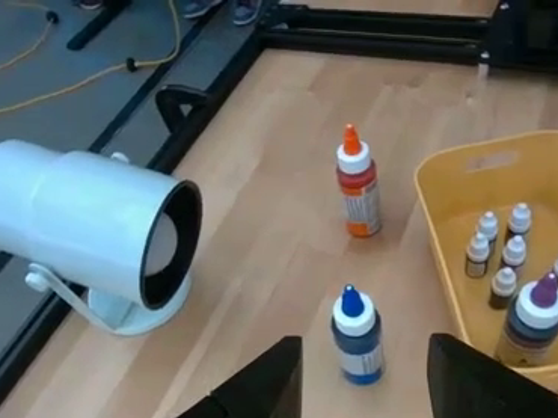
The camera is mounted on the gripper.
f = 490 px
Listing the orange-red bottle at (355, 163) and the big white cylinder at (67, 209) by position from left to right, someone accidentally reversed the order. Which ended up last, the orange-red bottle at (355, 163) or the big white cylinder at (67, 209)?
the big white cylinder
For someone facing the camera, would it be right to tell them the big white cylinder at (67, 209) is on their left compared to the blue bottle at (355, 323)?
no
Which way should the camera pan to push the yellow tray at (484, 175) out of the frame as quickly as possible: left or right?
left
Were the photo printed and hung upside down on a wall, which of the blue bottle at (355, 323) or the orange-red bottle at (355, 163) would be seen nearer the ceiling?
the blue bottle
